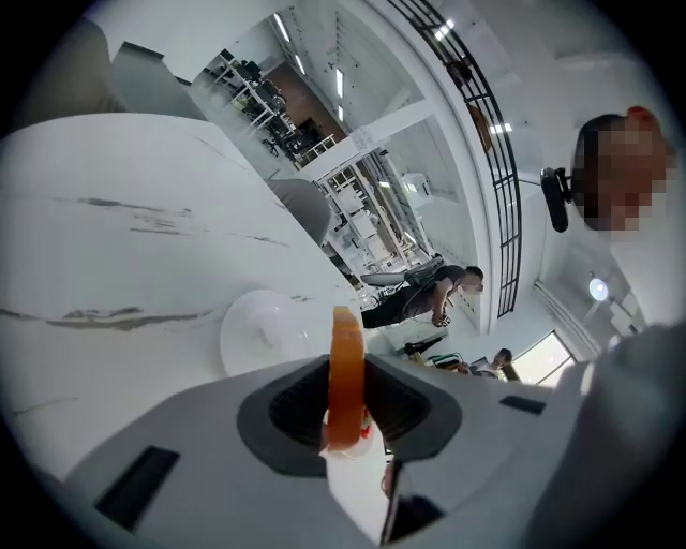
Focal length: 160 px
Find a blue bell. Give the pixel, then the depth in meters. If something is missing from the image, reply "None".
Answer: None
Can you tell me which is farther away, the surface at <456, 202> or the slice? If something is missing from the image, reply "None".
Answer: The surface at <456, 202>
Locate the plate with one point. If something is missing from the image, reply "None".
Answer: <268, 332>
